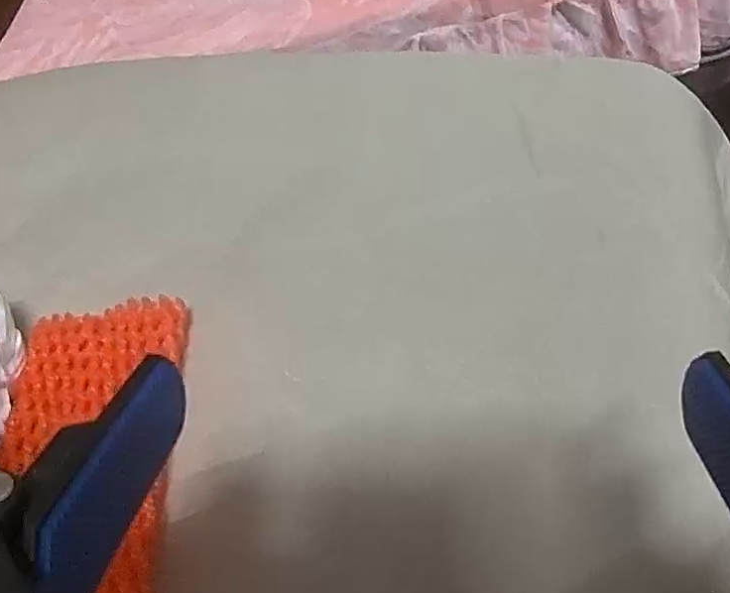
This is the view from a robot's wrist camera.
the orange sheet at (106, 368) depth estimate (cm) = 20.0
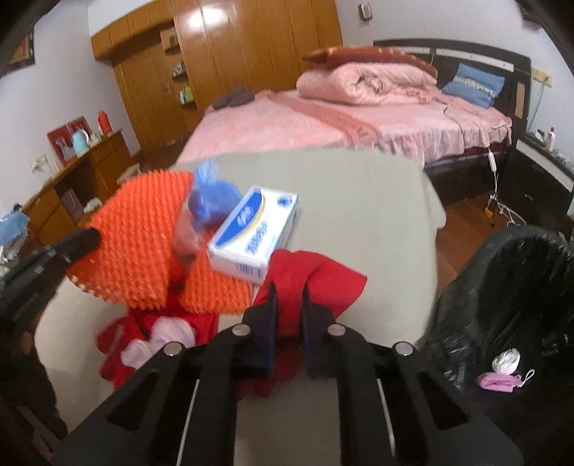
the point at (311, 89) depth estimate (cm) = 107.2
